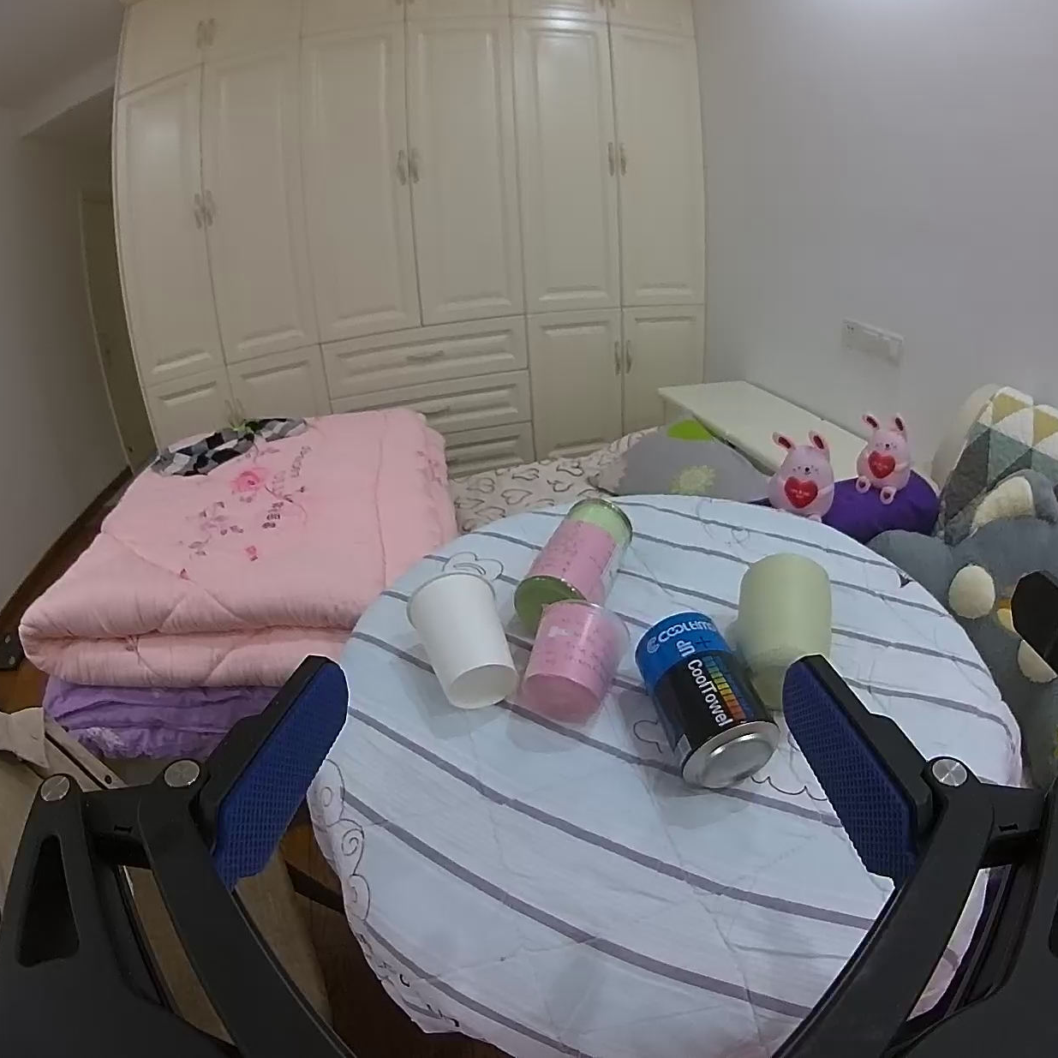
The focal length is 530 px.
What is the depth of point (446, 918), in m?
0.216
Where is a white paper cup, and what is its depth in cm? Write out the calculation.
Pixel: (451, 611)
Opposite edges: (442, 574), (479, 707)
Size in pixels = √((479 - 442)² + (707 - 574)²) = 138 px
Real size ≈ 10.1 cm
Distance from the camera = focal length × real size / size in pixels = 530 × 10.1 / 138 = 38.8 cm
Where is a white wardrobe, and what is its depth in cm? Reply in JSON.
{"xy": [403, 174], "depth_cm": 154.3}
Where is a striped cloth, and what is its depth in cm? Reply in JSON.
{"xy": [541, 893], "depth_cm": 23.1}
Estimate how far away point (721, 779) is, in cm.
27.8
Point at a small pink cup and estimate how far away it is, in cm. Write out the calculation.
Pixel: (580, 642)
Opposite edges: (550, 717), (595, 605)
Size in pixels = √((595 - 550)² + (717 - 605)²) = 121 px
Real size ≈ 8.5 cm
Distance from the camera = focal length × real size / size in pixels = 530 × 8.5 / 121 = 37.2 cm
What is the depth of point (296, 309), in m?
1.645
